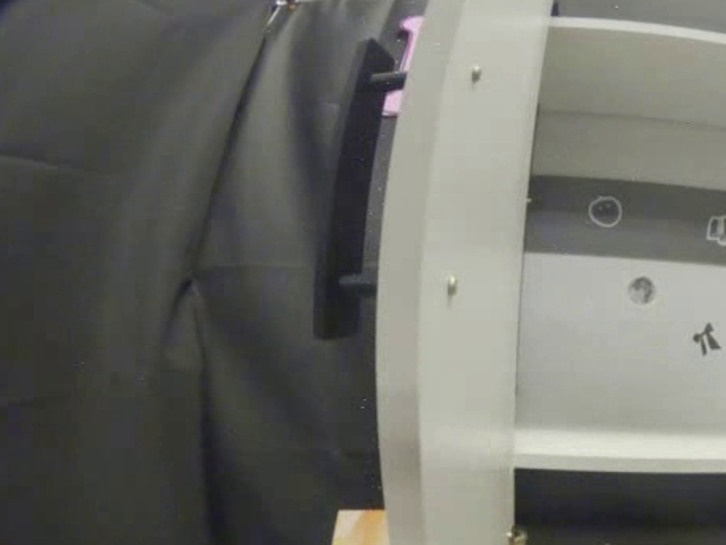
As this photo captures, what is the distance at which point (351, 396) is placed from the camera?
2.900ft

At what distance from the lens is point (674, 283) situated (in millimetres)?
537

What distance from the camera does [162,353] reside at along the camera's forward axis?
878mm

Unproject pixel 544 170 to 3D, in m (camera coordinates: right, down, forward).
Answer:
(0.224, -0.156, 0.624)

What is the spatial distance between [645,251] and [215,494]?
3.069ft

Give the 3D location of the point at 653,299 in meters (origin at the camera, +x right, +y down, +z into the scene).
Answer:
(0.353, 0.031, 0.546)

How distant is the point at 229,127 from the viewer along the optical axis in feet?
3.287

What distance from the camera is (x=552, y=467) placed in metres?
0.365

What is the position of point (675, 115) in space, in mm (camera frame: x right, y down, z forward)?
(371, -253, 541)

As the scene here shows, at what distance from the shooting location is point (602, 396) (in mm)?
564

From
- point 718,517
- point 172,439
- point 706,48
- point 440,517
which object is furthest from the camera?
point 172,439

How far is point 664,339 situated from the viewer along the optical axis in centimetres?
53.5

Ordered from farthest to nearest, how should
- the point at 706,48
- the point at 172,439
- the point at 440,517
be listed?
the point at 172,439, the point at 706,48, the point at 440,517

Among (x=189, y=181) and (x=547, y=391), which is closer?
(x=547, y=391)

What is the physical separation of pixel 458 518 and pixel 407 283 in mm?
125

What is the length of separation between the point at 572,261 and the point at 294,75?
74.1 cm

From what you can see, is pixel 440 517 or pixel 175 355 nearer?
pixel 440 517

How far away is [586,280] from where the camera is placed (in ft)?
1.923

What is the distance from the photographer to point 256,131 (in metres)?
0.996

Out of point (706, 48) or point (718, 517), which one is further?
point (718, 517)

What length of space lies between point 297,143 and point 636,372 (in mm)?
768

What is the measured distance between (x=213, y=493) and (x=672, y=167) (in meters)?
1.036

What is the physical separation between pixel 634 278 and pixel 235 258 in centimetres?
71.7
